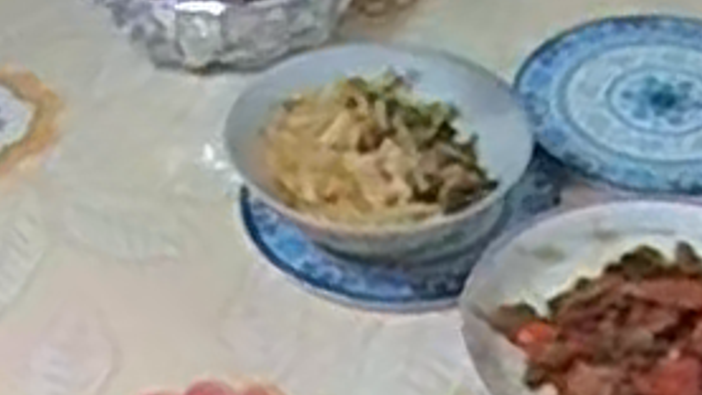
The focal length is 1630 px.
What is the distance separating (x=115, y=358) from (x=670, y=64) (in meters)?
0.38

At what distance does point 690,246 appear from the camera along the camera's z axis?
80.0 cm

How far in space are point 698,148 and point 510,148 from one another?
12.7 cm

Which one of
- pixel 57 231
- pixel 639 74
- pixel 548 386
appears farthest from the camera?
pixel 639 74

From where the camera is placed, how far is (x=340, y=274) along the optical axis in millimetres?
826

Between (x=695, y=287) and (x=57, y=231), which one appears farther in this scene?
(x=57, y=231)

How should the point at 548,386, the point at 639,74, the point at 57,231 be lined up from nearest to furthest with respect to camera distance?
the point at 548,386, the point at 57,231, the point at 639,74

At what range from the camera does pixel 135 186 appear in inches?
35.08

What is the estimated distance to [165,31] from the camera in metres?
0.96

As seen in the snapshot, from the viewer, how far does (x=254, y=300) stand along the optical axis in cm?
82.1

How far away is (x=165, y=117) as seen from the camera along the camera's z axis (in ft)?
3.08

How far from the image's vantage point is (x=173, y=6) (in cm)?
93.3

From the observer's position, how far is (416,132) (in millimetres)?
844

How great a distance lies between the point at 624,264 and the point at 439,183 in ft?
0.32

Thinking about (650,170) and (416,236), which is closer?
(416,236)

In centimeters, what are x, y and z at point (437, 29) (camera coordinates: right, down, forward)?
(5.3, -10.3, 100.2)

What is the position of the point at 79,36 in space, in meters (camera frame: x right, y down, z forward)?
(-0.168, -0.100, 1.003)

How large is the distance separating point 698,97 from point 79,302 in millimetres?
371

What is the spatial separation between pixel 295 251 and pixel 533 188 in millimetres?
130

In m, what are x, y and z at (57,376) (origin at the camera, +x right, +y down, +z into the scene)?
(-0.142, 0.086, 0.784)

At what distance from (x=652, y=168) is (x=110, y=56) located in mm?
331

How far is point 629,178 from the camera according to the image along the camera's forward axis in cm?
89.4
